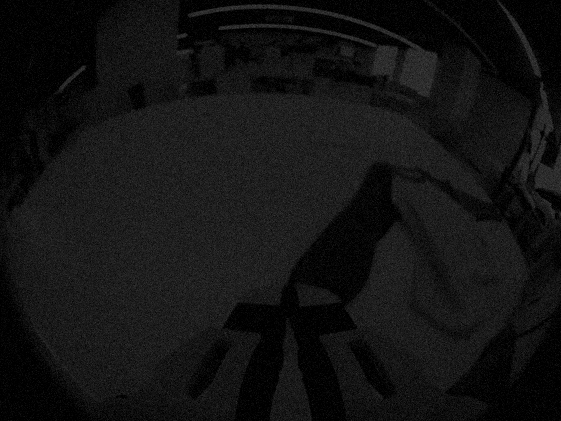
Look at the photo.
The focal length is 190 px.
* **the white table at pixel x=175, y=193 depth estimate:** 0.284 metres
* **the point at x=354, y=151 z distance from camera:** 0.449 metres
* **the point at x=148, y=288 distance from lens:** 0.163 metres
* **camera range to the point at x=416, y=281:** 0.199 metres
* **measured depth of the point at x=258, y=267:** 0.209 metres
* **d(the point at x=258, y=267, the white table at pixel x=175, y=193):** 0.201 metres
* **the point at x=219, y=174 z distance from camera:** 0.328 metres
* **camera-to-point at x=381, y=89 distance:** 2.203 metres
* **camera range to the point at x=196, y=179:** 0.313 metres
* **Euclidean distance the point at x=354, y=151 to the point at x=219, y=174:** 0.334 metres
